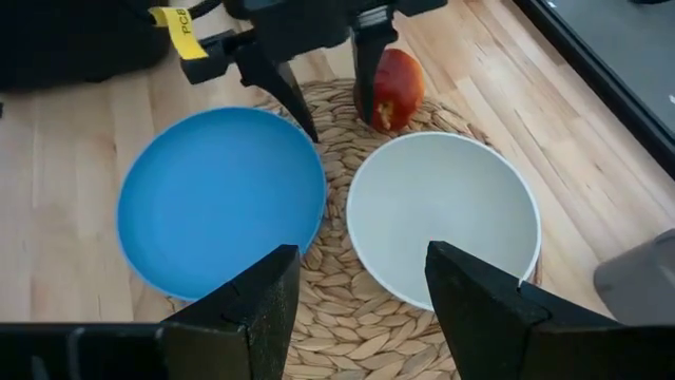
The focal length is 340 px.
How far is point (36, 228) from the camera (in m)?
0.354
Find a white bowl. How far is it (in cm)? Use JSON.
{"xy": [443, 215], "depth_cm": 32.0}
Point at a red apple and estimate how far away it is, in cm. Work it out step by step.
Location: (400, 87)
Endpoints: (395, 130), (402, 51)
Apparent size = sqrt((402 - 395)**2 + (130 - 51)**2) = 79 px
Real size ~ 7.7 cm
Distance from the camera = focal length * real size / apparent size = 340 * 7.7 / 79 = 33.1 cm
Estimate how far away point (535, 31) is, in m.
0.469
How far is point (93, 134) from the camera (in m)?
0.404
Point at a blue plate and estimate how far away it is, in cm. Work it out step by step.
Location: (216, 201)
Endpoints: (119, 239), (318, 154)
Apparent size = sqrt((318 - 119)**2 + (239 - 154)**2) = 216 px
Real size ~ 19.7 cm
Distance from the camera = focal length * real size / apparent size = 340 * 19.7 / 216 = 31.0 cm
